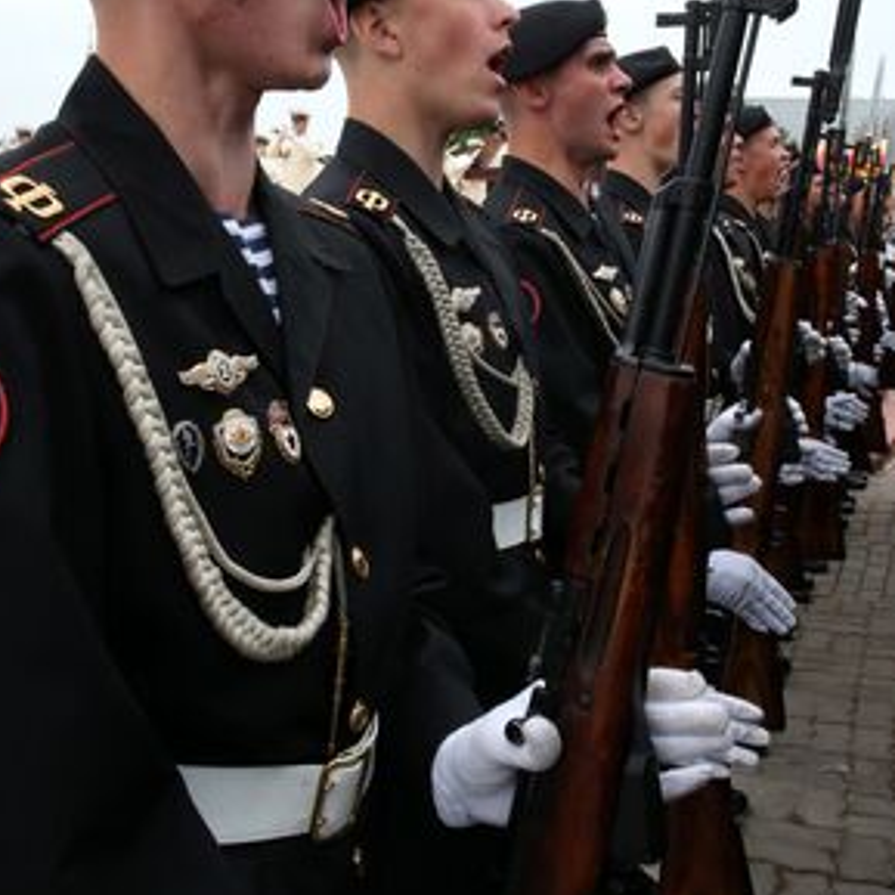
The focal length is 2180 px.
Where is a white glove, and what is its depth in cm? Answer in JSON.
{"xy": [490, 763], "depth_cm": 131.9}
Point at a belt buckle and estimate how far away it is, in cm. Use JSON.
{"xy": [332, 775], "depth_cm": 125.0}
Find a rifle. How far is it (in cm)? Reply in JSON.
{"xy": [778, 336], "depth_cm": 319.1}
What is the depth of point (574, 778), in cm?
125.1
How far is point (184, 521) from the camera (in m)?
1.16
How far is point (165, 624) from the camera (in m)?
1.17
